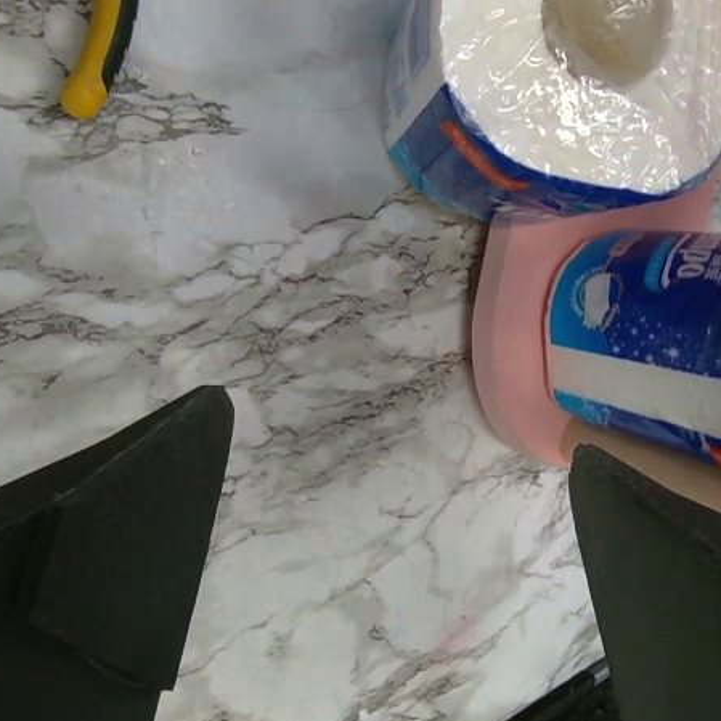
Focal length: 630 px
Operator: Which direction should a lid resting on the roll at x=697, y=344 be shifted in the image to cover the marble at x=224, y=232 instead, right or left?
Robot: Left.
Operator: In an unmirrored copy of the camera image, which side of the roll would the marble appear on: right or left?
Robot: Left.
